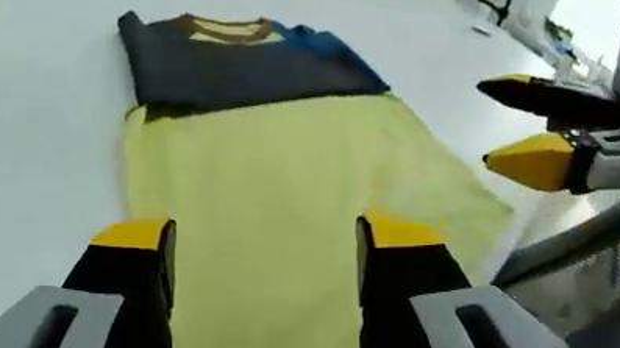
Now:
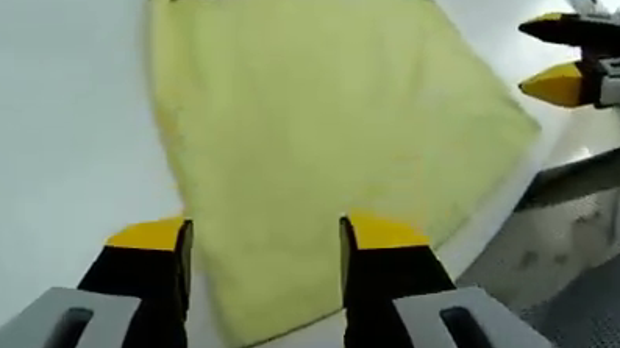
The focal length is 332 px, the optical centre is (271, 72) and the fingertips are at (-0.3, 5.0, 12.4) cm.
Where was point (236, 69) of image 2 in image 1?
[204, 192]
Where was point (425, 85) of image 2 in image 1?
[397, 189]
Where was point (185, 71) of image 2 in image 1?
[158, 196]
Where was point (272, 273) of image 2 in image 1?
out of view
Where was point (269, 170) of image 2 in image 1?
[234, 283]
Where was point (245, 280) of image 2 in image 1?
out of view
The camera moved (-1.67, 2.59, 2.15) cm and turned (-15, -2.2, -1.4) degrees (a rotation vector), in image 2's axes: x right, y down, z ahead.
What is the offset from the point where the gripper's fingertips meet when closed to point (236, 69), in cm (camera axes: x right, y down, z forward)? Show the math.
Same point in image 1: (204, 192)
Lens distortion: too large to triangulate
Depth by eye: about 22.0 cm
Right of the camera = (x - centre x) * depth / focal length = (236 - 271) * 22.0 / 332 = -2.3 cm
Down from the camera = (y - centre y) * depth / focal length = (69 - 72) * 22.0 / 332 = -0.2 cm
From the fingertips = (right, down, depth) - fingertips = (-2.3, -0.2, 22.0) - (-0.3, 5.0, 12.4) = (-2.0, -5.2, 9.6) cm
Between the fingers? no
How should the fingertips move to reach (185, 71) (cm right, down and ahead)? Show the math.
Same point in image 1: (158, 196)
Lens distortion: too large to triangulate
Depth by eye: about 20.6 cm
Right of the camera: about -5.5 cm
Down from the camera: about -0.1 cm
From the fingertips = (right, down, depth) - fingertips = (-5.5, -0.1, 20.6) - (-0.3, 5.0, 12.4) = (-5.2, -5.1, 8.2) cm
Between the fingers? no
